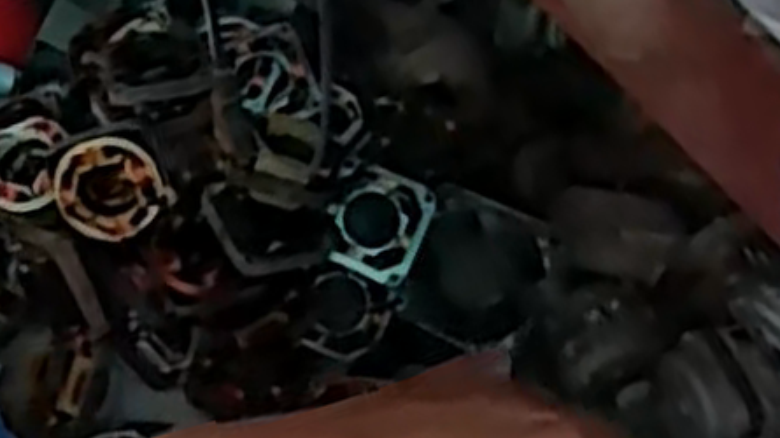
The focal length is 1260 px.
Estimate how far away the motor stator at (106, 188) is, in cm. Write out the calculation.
Endpoints: (53, 192), (173, 192)
Real size ≈ 9.2 cm
Apparent size = 173 - 53 = 120 px
Distance = focal length × real size / apparent size = 1260 × 9.2 / 120 = 96.6 cm
